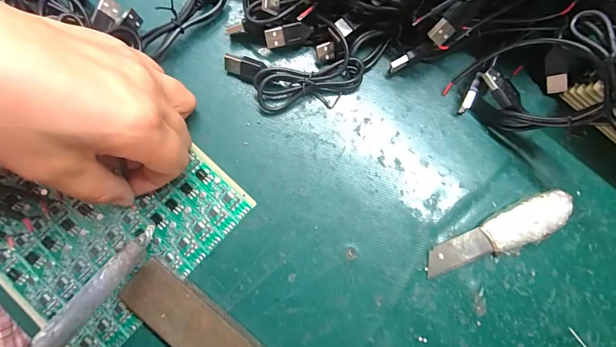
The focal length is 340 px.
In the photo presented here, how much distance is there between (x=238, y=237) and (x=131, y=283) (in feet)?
0.221

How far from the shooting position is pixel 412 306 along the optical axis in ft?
0.720

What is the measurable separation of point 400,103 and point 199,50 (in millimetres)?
151

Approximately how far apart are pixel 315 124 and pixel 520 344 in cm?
19.4

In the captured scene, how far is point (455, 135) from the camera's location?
0.798ft

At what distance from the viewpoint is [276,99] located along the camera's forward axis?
0.795 ft

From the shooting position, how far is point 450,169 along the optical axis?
0.783 ft

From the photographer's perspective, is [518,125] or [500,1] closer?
[500,1]

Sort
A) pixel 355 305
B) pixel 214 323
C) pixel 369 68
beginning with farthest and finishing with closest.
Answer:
1. pixel 369 68
2. pixel 355 305
3. pixel 214 323

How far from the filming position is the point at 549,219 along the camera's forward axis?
0.726 feet

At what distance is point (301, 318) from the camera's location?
0.218 meters

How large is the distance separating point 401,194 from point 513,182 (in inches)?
3.11

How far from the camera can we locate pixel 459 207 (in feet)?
0.767

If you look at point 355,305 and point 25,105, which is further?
point 355,305

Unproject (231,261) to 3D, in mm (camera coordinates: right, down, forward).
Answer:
(-50, 57, 223)

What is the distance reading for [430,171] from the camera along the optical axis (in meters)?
0.237

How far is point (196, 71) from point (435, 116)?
0.174m

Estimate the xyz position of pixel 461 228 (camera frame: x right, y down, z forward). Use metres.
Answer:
(0.102, 0.037, 0.229)

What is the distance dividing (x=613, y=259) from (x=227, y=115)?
0.278 metres

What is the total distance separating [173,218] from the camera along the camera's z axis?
0.225 metres

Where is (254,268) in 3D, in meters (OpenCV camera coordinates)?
(-0.035, 0.062, 0.223)

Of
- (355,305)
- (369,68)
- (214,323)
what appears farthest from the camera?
(369,68)

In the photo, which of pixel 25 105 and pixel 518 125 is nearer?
pixel 25 105
